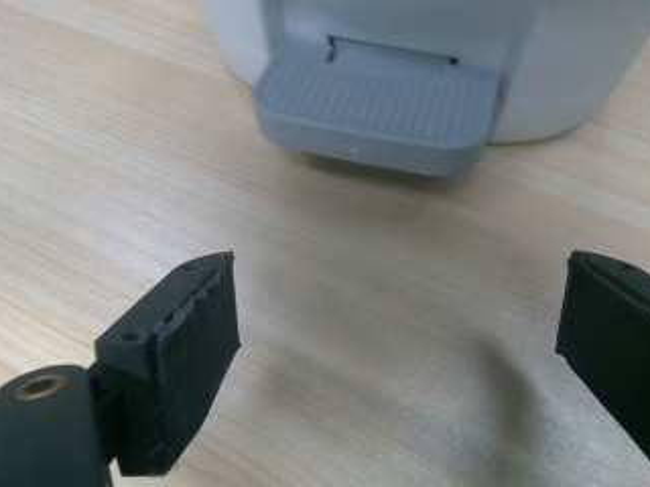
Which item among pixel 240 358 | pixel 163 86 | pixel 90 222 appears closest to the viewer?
pixel 240 358

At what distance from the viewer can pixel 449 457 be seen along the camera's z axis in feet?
0.346

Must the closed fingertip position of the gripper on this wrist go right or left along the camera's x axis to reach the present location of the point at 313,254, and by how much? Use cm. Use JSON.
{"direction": "left", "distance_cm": 2.0}

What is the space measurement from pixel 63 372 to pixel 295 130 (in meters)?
0.083

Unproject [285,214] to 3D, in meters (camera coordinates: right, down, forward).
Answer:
(-0.012, -0.010, 0.144)

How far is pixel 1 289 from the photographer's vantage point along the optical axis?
13.3cm

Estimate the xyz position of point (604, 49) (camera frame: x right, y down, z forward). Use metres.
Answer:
(0.080, -0.056, 0.121)

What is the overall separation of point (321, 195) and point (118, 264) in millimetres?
66

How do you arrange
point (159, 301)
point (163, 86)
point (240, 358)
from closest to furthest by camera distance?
point (159, 301)
point (240, 358)
point (163, 86)

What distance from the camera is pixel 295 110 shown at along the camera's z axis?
0.123m

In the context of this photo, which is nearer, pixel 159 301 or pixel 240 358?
pixel 159 301

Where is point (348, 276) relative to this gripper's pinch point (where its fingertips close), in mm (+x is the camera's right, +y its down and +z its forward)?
(-10, 1, 20)

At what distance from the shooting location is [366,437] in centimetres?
10.9

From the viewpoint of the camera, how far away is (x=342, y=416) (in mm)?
112

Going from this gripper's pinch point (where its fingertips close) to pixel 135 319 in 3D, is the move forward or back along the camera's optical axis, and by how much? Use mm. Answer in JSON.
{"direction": "back", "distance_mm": 42}

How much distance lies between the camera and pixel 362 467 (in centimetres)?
10.5

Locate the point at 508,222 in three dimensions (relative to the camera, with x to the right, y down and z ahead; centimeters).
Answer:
(6.0, -0.7, 14.0)

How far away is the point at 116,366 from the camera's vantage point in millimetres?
64

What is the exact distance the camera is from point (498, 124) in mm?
145

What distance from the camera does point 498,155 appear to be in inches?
6.08

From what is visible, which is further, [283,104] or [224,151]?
[224,151]

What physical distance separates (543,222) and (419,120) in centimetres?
5.6

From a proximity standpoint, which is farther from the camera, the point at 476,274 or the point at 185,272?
the point at 476,274

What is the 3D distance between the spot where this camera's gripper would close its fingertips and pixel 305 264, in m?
0.032

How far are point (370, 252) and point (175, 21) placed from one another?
0.143 meters

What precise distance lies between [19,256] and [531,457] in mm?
154

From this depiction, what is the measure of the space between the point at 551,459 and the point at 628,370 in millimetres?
46
